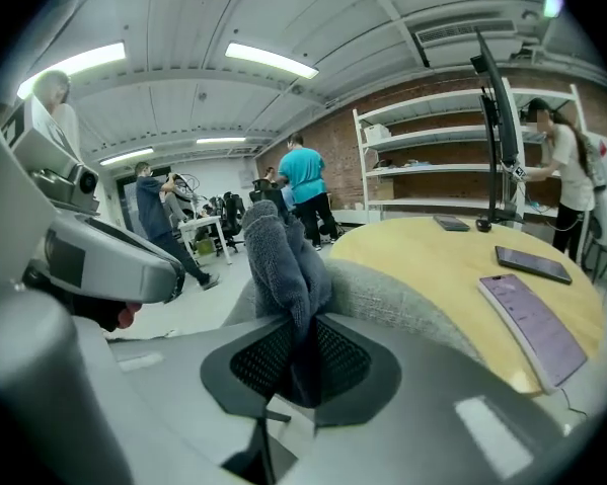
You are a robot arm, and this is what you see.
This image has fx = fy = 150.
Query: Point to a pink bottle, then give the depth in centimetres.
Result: can't see any pink bottle
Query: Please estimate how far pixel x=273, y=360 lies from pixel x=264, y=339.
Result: 2.1 cm
